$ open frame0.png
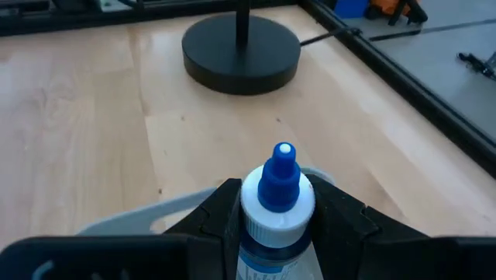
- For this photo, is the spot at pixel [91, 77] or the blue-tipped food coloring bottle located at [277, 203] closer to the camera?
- the blue-tipped food coloring bottle located at [277, 203]
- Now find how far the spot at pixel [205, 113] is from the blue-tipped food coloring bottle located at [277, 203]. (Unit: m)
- roughly 0.208 m
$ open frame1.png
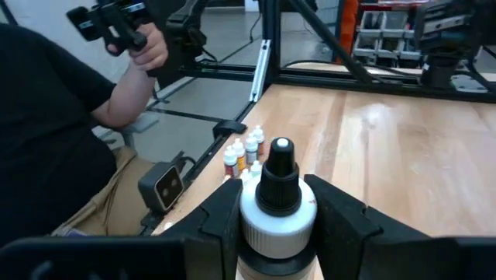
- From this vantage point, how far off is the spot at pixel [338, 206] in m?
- roughly 0.075 m
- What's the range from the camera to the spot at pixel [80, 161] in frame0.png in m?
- roughly 0.222 m
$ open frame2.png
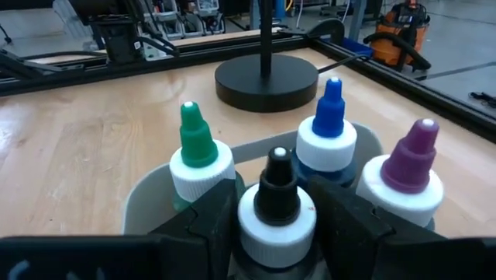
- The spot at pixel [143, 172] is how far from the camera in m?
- roughly 0.244 m
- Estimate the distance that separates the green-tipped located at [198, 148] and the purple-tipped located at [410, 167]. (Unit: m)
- roughly 0.076 m
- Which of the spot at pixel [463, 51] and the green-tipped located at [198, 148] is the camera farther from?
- the spot at pixel [463, 51]
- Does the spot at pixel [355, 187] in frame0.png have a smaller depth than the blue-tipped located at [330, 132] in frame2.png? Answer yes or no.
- no
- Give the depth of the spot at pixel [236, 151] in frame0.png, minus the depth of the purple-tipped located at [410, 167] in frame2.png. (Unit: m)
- 0.154 m
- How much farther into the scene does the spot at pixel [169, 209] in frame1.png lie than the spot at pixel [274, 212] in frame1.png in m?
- roughly 0.232 m
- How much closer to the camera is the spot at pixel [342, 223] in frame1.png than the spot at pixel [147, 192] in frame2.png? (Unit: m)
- 0.048 m
